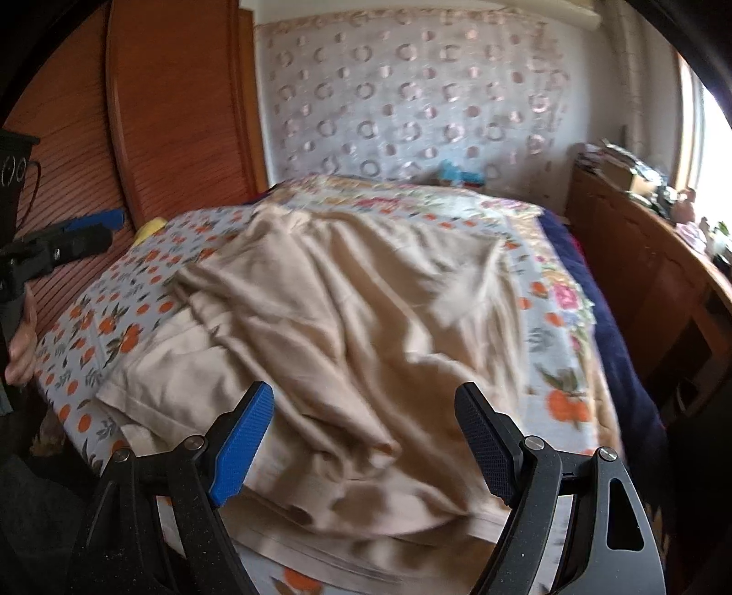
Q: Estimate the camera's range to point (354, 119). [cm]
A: roughly 169.5cm
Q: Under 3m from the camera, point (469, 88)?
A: yes
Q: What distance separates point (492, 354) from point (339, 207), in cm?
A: roughly 115.2cm
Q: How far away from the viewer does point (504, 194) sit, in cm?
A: roughly 173.3cm
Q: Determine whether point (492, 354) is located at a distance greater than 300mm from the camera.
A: no
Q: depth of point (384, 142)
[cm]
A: roughly 177.3cm
